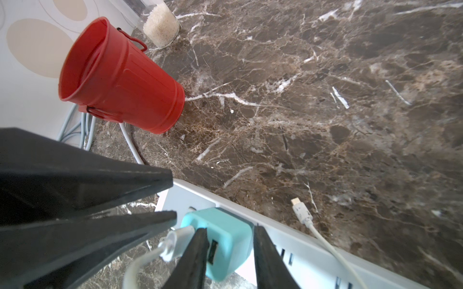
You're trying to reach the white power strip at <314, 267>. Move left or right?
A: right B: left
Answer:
A
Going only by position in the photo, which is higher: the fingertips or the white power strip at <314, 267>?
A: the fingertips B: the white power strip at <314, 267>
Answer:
A
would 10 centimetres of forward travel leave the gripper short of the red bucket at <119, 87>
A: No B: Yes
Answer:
B
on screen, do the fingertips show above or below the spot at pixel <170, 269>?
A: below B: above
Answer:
B
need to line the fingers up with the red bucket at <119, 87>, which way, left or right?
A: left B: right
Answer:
A
